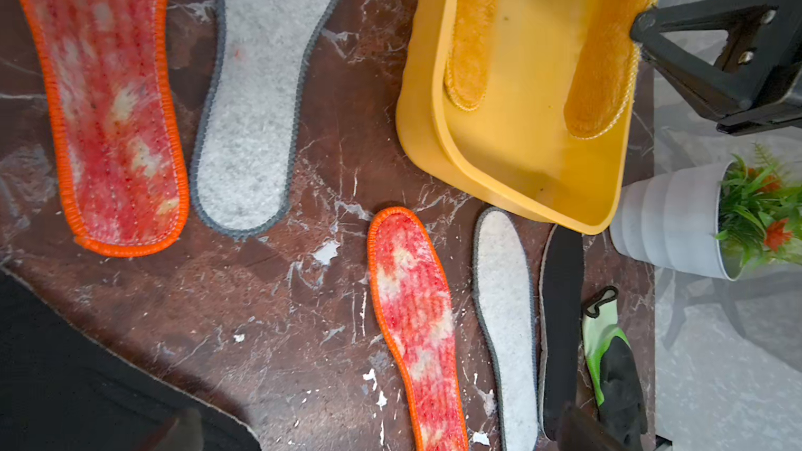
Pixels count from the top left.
jaw tip to the black insole seen at (12, 408) distance (meters): 0.191
